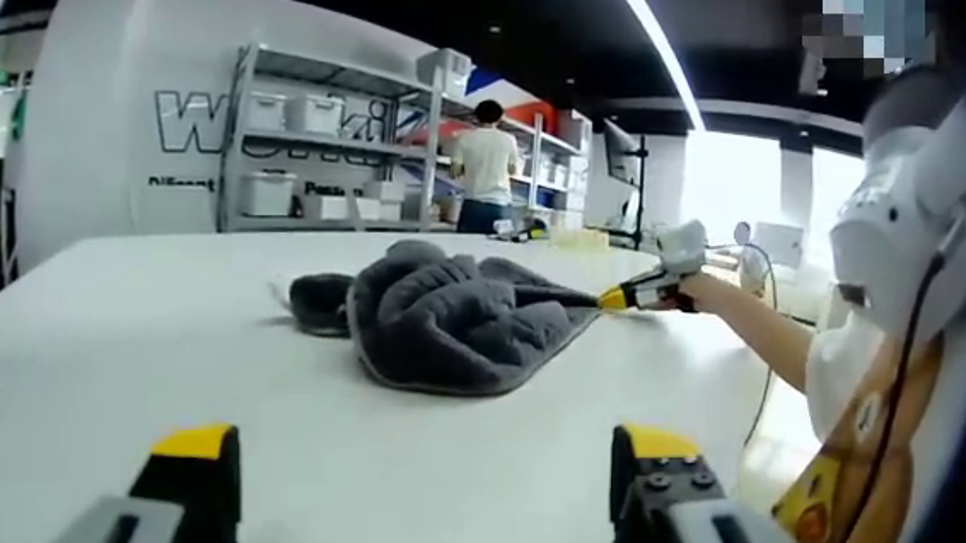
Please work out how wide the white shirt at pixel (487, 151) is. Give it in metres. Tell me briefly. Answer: My estimate is 0.41 m.
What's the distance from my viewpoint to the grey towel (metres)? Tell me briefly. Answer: The camera is 0.26 m from the grey towel.
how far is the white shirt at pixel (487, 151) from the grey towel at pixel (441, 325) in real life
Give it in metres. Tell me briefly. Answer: My estimate is 2.44 m.
